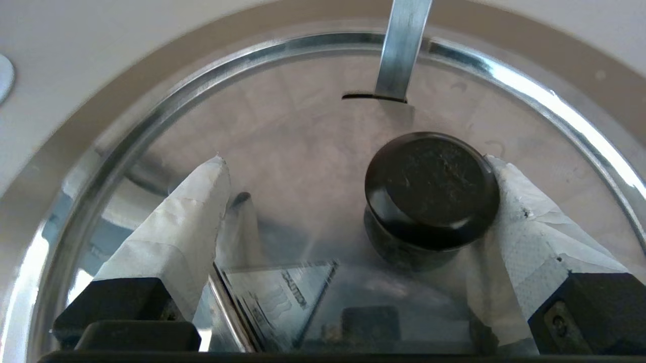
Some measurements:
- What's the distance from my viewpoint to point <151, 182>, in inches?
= 5.6
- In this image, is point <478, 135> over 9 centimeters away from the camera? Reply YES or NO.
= YES
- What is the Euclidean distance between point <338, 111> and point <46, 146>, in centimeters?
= 13.9
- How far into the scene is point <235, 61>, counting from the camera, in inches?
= 6.6
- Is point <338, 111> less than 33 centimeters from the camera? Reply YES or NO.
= YES
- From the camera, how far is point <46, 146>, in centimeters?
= 15.4
